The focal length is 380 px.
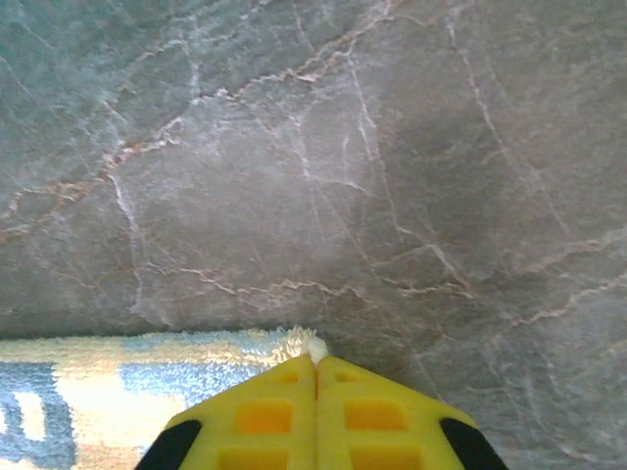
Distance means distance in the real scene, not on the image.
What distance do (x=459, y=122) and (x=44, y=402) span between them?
13.9 centimetres

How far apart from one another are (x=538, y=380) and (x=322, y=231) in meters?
0.058

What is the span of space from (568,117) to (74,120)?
12.2cm

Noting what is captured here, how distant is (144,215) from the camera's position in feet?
0.341

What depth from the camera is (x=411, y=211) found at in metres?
0.085

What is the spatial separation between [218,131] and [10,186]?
0.073m

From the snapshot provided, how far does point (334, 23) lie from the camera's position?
0.276 feet

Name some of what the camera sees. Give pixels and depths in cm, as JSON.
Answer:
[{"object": "towel", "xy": [119, 387], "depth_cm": 10.7}]

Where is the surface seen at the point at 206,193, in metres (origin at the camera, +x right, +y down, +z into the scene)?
(-0.029, -0.010, 0.098)

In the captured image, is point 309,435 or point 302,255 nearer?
point 309,435

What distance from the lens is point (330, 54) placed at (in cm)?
8.5

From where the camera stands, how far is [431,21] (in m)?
0.079

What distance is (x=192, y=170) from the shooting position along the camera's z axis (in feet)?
0.322

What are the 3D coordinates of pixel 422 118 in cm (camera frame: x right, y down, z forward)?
(2.3, -2.4, 8.2)

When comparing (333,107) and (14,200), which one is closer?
(333,107)

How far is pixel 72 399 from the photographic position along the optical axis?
0.366 feet

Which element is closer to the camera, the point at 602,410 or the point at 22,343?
the point at 602,410

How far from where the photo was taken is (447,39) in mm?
79
